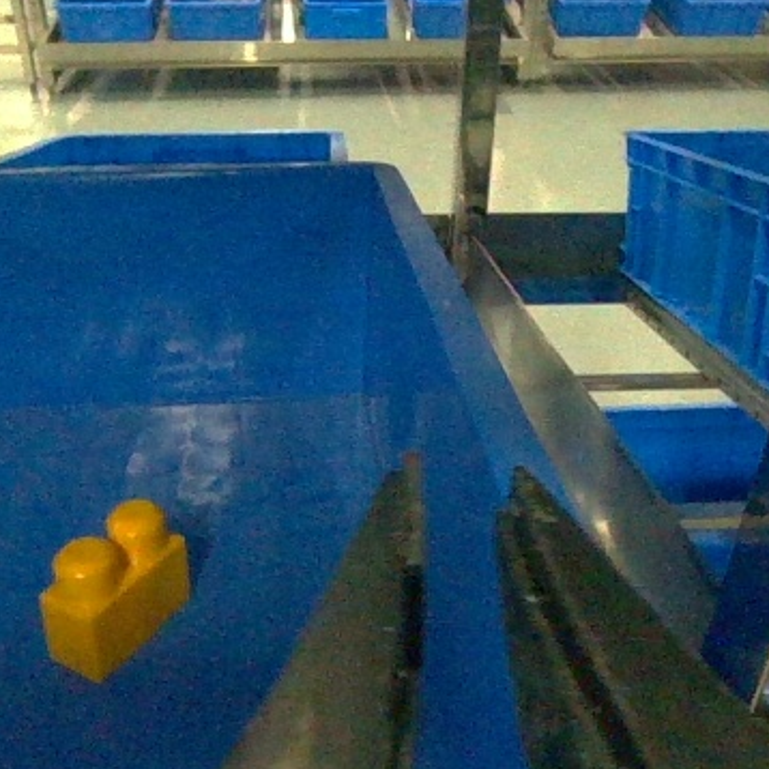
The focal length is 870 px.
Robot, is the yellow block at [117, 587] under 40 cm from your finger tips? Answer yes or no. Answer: Yes
